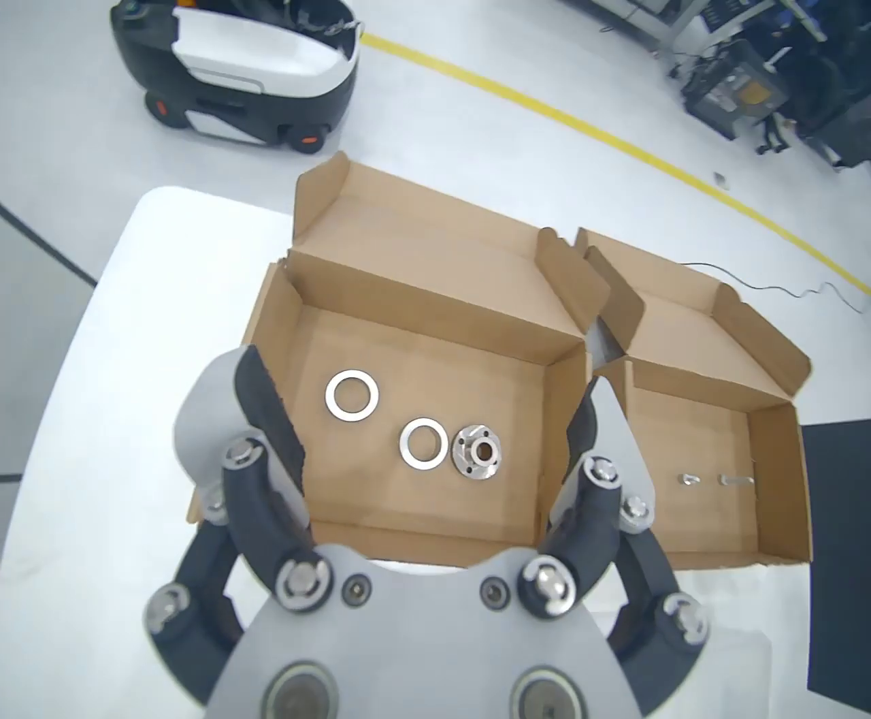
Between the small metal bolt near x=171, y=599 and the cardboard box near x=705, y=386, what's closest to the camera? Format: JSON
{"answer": "small metal bolt"}
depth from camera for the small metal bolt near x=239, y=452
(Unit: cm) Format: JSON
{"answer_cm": 7.8}
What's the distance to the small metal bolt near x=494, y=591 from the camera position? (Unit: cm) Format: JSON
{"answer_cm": 5.7}
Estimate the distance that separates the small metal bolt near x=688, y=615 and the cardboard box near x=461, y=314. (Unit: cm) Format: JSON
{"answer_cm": 28.9}
